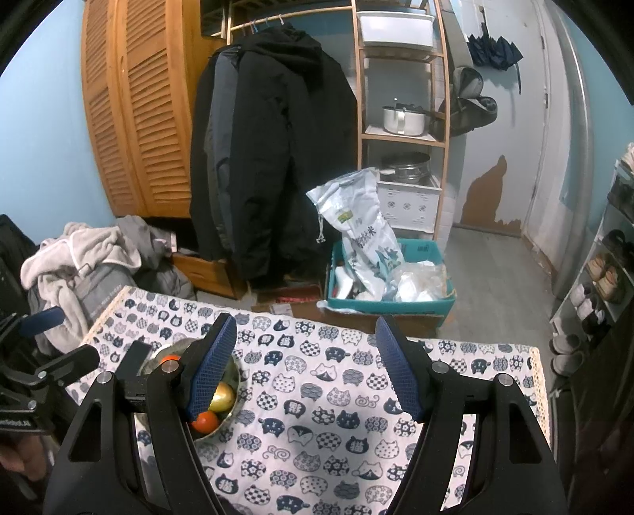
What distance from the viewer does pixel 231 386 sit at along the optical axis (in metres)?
0.405

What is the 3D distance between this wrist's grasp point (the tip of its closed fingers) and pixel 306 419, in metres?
0.328

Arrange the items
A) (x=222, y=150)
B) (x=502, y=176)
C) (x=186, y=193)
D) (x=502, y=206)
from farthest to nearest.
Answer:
(x=502, y=206)
(x=502, y=176)
(x=186, y=193)
(x=222, y=150)

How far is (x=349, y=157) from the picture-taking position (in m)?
0.730

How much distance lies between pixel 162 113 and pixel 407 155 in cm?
91.4

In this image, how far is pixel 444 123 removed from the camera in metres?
0.596

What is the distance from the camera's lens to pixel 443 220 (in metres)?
1.060

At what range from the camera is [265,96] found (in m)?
0.528

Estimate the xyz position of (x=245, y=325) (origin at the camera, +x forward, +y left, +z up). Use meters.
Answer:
(0.523, 0.138, -0.154)

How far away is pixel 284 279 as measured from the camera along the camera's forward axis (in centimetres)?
103.0

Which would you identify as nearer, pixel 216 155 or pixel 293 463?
pixel 293 463

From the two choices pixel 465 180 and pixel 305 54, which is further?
pixel 465 180

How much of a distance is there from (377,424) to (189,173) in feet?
2.894

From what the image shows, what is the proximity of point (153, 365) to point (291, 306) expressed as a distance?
1.726 feet

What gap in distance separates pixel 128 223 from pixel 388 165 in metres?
1.060

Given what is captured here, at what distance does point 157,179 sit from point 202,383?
3.201 feet

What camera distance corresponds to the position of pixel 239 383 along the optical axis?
1.212ft

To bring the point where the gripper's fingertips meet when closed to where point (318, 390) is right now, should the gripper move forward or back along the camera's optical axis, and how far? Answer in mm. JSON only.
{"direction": "forward", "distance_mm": 265}

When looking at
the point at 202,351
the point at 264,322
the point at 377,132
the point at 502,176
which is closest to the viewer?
the point at 202,351

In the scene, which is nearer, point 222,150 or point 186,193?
point 222,150

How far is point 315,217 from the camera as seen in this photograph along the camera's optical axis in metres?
0.676

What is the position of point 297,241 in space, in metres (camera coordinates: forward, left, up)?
(0.756, 0.027, 0.045)

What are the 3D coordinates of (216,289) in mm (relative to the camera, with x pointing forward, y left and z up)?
(1060, 408, -150)

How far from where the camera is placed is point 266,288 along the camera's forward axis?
100.3cm

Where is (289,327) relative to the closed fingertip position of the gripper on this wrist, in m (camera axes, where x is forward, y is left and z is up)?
(0.365, 0.037, -0.111)

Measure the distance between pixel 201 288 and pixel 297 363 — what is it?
2.687 ft

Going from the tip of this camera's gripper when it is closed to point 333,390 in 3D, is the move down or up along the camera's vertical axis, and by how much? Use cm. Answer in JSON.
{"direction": "down", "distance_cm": 20.7}
